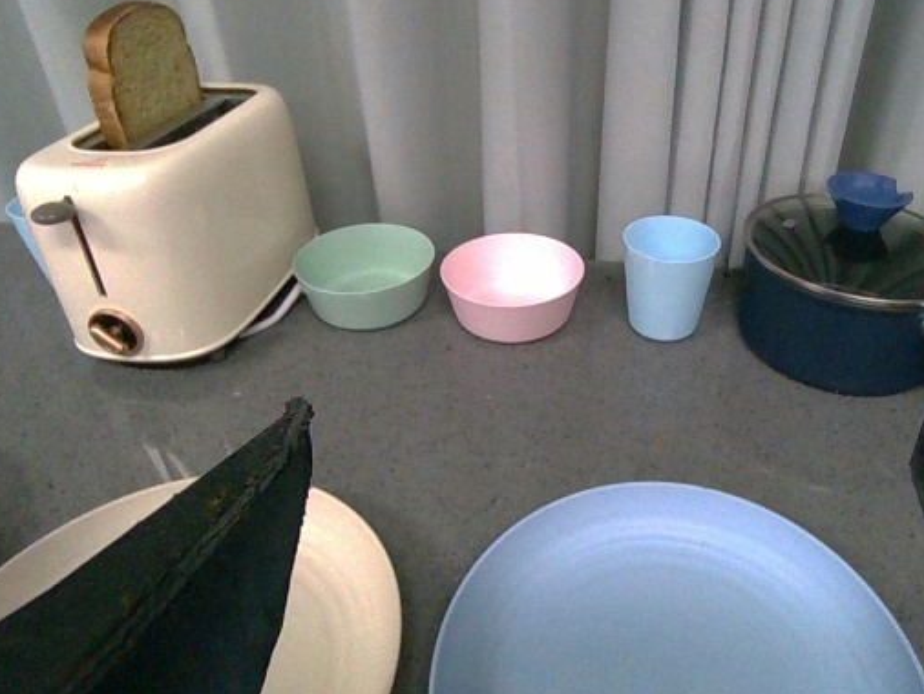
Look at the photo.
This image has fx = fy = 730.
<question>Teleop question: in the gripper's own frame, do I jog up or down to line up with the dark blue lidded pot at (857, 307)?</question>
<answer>In the end effector's frame, pointing straight at the dark blue lidded pot at (857, 307) requires the gripper to move down.</answer>
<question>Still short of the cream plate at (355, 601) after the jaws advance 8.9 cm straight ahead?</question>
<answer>yes</answer>
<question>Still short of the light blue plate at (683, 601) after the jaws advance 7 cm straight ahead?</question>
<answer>yes</answer>
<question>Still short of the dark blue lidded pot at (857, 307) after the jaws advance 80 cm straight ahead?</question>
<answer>no</answer>
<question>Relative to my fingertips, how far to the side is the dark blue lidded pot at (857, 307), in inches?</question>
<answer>Close to 8.0 in right.</answer>
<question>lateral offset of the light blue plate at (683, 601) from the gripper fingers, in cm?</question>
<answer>6.4 cm right to line up with the light blue plate at (683, 601).</answer>
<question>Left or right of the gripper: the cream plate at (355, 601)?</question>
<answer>Left, that's it.</answer>
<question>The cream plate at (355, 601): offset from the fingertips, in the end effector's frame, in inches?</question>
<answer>In the end effector's own frame, reaching the cream plate at (355, 601) takes a move of 4.1 in left, 10.1 in down and 6.2 in forward.</answer>
